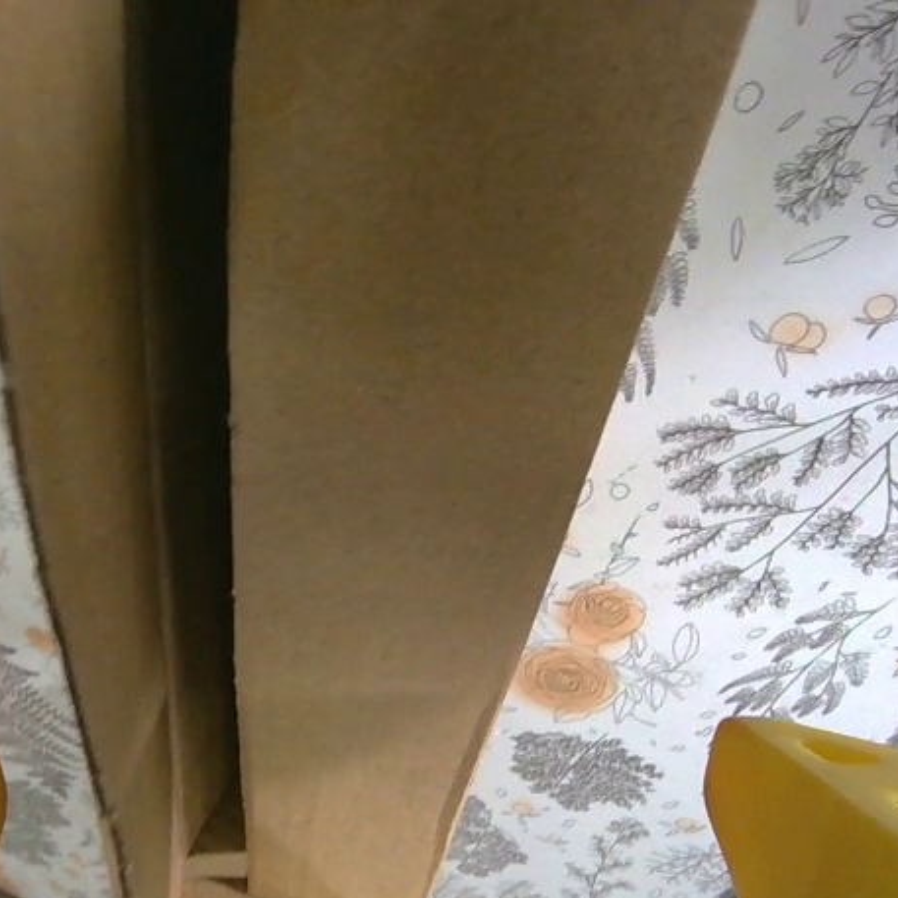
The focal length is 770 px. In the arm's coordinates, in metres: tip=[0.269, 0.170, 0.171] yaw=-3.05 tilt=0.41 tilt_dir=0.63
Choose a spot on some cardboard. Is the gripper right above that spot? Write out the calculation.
Cardboard: at (462, 175)
Going straight down, the gripper lands at: (547, 273)
Error right in the image ≈ 0.004 m
Error up in the image ≈ 0.066 m
Image right, in the arm's axes = (cos(yaw), sin(yaw)) = (cos(-3.05), sin(-3.05)) = (-0.996, -0.091)
Image up, in the arm's axes = (-sin(yaw), cos(yaw)) = (0.091, -0.996)
Move = error right · image right + error up · image up = 0.004 · (-0.996, -0.091) + 0.066 · (0.091, -0.996) = (0.002, -0.066) m
Target = tip + move = (0.269, 0.170) + (0.002, -0.066) = (0.271, 0.104) m
Distance to move = √(0.002² + (-0.066)²) = 0.066 m
Lined up (within 0.02 m)? 0.066 ≥ 0.02, so no
